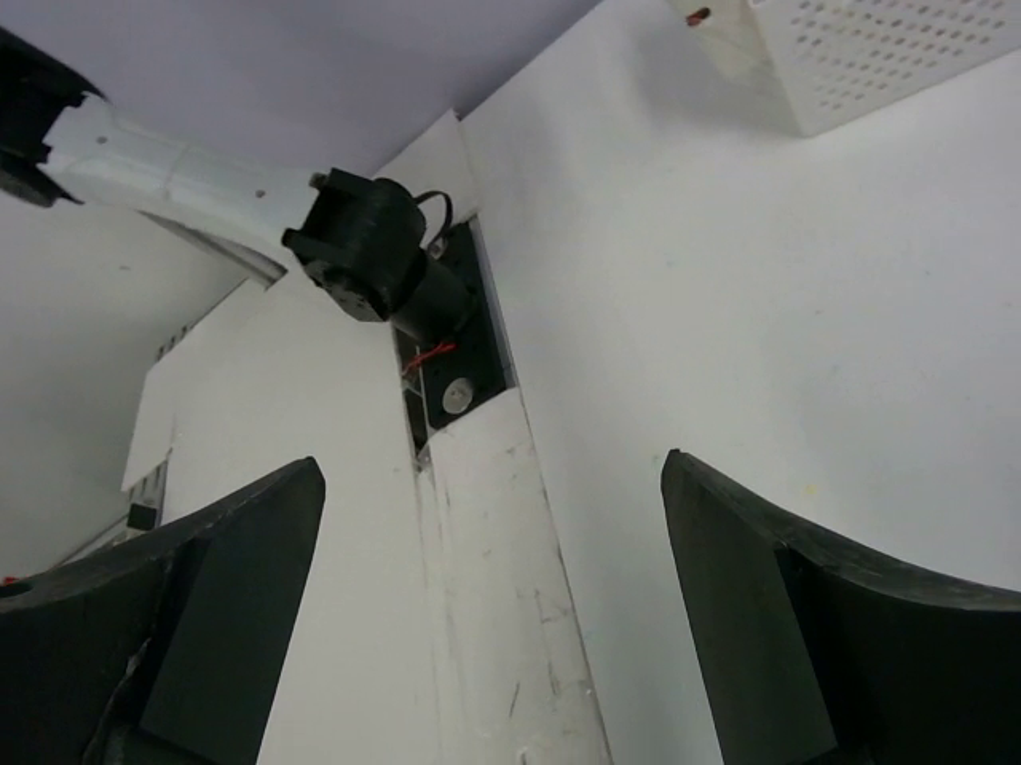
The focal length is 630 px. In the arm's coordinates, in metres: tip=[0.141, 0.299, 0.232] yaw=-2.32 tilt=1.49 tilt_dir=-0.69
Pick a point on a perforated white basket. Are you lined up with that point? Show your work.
Perforated white basket: pixel (838, 59)
Going straight down, the gripper lands at: (767, 635)
Gap right in the picture ≈ 0.122 m
Gap up in the picture ≈ 0.274 m
Picture right, in the arm's axes = (cos(yaw), sin(yaw)) = (cos(-2.32), sin(-2.32)) = (-0.681, -0.732)
Picture up, in the arm's axes = (-sin(yaw), cos(yaw)) = (0.732, -0.681)
Move = gap right × picture right + gap up × picture up = 0.122 × (-0.681, -0.732) + 0.274 × (0.732, -0.681) = (0.117, -0.276) m
Goal = tip + move = (0.141, 0.299) + (0.117, -0.276) = (0.258, 0.023) m
Distance to move = √(0.117² + (-0.276)²) = 0.300 m
Lined up (within 0.02 m)? 0.300 ≥ 0.02, so no
